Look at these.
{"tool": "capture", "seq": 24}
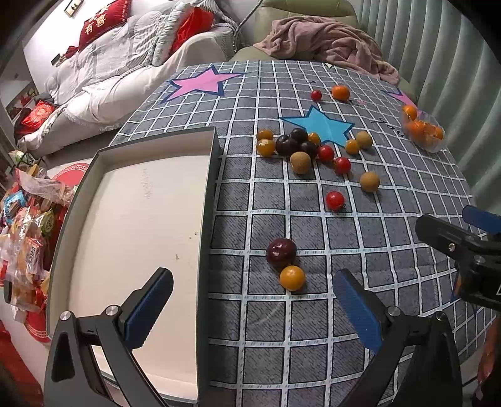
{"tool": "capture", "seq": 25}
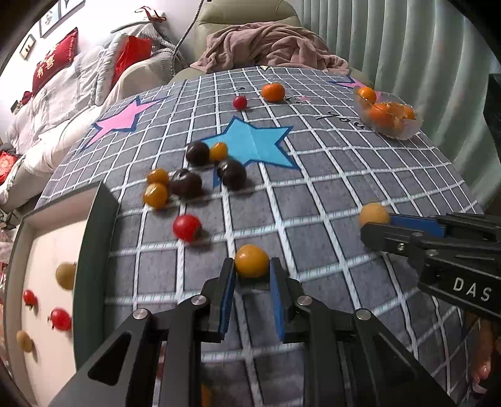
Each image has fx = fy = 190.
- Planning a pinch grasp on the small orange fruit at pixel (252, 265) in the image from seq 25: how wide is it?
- 2.1 centimetres.
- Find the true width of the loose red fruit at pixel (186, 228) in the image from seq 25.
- 2.3 centimetres.
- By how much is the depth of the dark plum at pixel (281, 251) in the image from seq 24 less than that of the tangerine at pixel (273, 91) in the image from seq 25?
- 10.4 centimetres.
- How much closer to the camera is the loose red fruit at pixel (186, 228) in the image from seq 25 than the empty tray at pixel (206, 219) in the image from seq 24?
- 3.8 centimetres.
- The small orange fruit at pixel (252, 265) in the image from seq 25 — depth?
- 11.1 centimetres.
